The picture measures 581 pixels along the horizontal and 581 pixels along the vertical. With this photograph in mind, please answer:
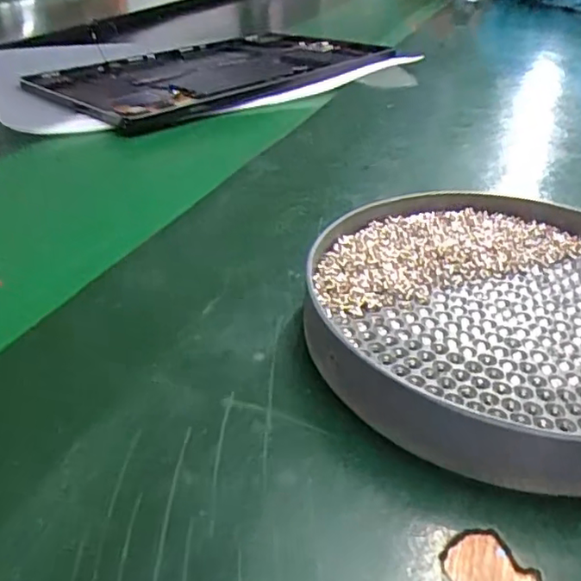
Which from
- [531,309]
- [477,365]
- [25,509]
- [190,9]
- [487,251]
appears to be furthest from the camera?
[190,9]

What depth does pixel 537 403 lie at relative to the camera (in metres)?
0.142

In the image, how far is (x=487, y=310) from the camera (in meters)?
0.173

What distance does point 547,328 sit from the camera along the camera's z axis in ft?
0.548

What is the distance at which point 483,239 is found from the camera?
0.202 meters

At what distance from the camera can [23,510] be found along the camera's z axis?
0.401ft

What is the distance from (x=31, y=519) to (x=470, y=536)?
0.291 feet

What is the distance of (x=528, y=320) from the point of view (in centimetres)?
17.0

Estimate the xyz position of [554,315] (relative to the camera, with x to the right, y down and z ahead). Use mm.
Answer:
(76, 7, 173)

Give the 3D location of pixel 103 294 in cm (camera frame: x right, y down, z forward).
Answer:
(-5.7, 0.1, 18.3)

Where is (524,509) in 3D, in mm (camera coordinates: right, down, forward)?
(49, 46, 127)

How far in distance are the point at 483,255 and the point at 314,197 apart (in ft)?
0.273

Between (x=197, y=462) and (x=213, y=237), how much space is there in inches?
4.11

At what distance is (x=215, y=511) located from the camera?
0.124 meters

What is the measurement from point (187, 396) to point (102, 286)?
0.055m

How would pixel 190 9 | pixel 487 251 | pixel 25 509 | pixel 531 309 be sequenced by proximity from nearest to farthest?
pixel 25 509 → pixel 531 309 → pixel 487 251 → pixel 190 9

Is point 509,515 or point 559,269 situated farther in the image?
point 559,269

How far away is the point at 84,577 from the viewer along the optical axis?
112mm

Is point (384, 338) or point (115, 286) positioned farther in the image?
point (115, 286)

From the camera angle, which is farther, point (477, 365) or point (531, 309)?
point (531, 309)

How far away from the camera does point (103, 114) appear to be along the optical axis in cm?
35.9

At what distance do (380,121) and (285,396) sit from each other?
1.212ft

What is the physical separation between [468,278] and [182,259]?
94 mm
